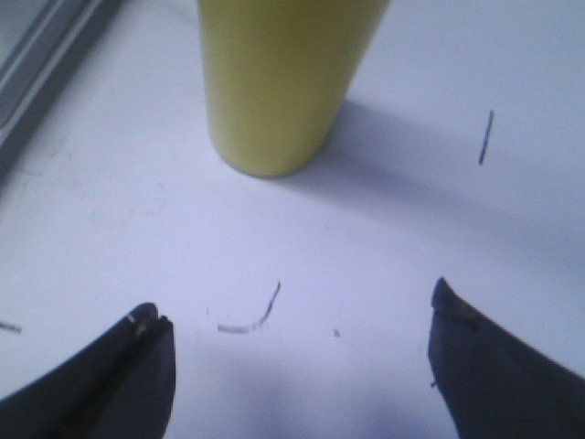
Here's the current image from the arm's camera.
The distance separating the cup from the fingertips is 3.1 inches.
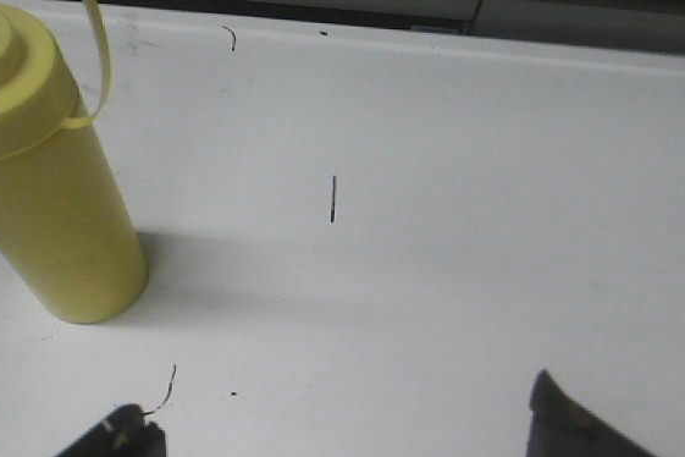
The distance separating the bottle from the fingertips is 7.0 inches.
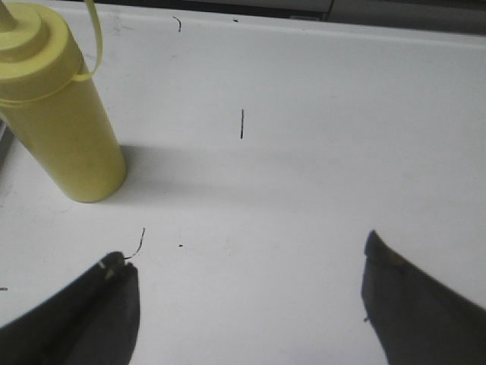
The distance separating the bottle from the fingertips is 7.0 inches.
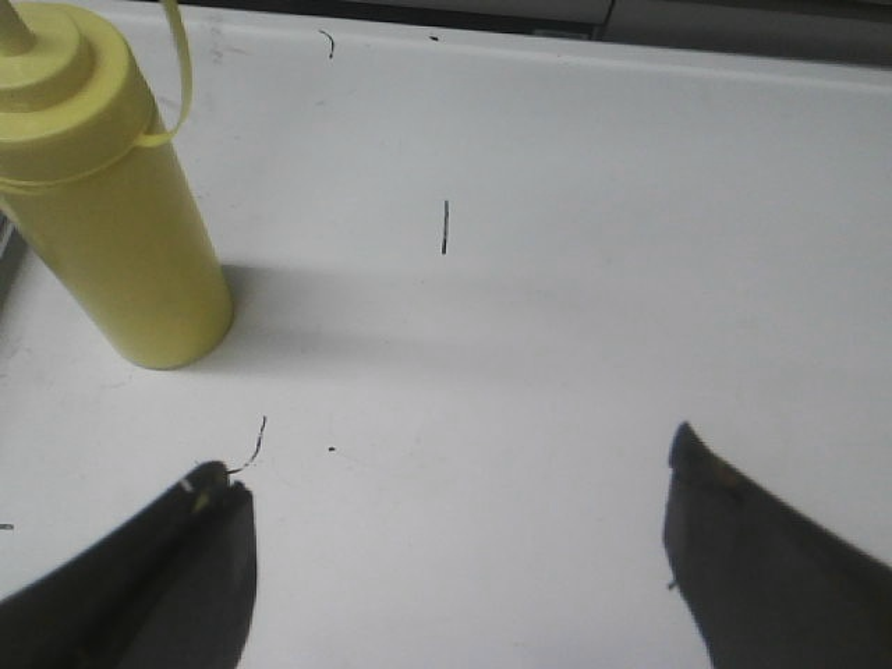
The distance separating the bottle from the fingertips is 7.0 inches.
